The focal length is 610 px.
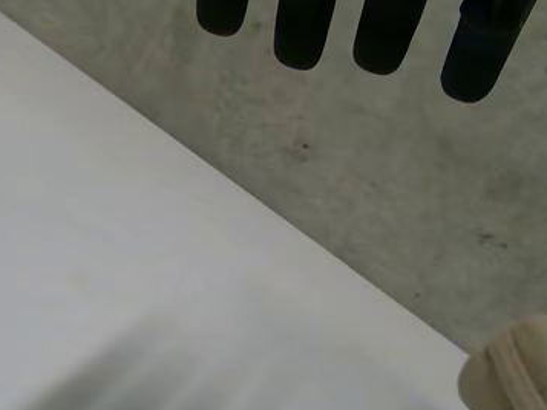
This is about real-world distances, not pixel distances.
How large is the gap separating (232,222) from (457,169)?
23.0cm

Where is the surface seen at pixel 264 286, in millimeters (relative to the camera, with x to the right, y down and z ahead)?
(-8, 66, 489)

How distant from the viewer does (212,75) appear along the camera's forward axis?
0.666 metres

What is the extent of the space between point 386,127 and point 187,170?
20.5cm

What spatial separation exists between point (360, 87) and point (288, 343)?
0.300 meters

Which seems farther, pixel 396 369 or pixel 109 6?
pixel 109 6

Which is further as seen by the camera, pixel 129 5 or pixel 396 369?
pixel 129 5

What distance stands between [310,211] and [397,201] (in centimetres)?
9.2

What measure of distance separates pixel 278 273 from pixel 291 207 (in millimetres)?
153

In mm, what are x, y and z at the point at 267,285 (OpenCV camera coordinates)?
(-6, 66, 495)

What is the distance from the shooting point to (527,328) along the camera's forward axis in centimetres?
30.5

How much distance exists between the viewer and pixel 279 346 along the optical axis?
1.394ft

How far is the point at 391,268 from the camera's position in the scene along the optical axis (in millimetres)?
652

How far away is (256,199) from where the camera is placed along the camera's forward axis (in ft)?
2.146

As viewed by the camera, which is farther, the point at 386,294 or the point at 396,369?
the point at 386,294

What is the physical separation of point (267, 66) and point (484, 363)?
0.421 m

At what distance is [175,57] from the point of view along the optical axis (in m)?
0.673

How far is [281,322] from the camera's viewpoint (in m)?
0.457

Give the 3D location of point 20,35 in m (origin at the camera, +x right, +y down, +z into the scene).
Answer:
(-0.290, -0.195, 0.675)

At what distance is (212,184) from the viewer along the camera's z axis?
62.0 centimetres

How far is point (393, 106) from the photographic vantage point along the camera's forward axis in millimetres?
623
